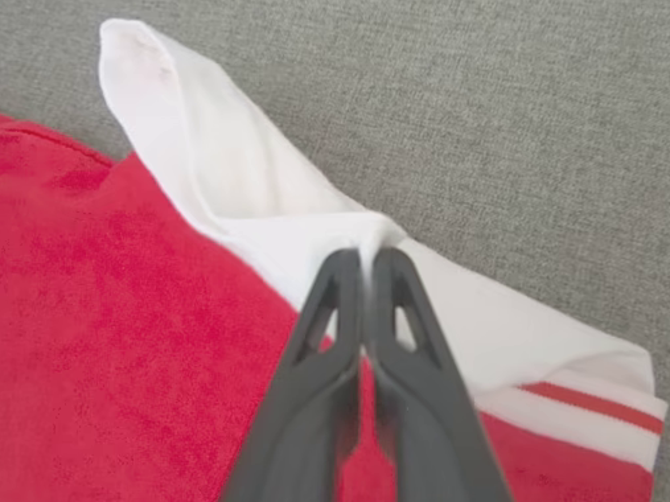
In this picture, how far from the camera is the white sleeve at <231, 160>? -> about 15.1 centimetres
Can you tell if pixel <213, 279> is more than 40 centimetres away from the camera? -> no
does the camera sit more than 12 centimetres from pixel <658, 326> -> yes
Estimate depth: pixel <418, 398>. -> about 7.6 centimetres
